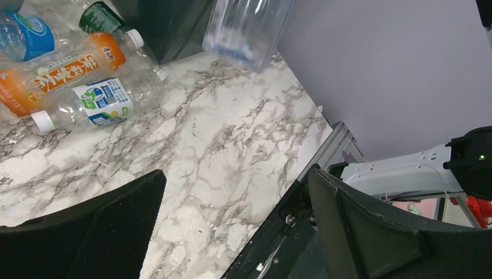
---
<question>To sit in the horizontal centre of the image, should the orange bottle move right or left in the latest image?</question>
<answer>right</answer>
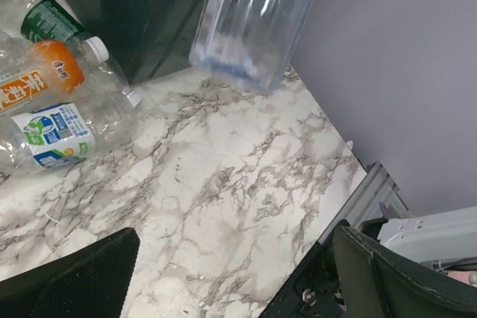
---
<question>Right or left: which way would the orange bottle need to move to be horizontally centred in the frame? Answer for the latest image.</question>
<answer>right</answer>
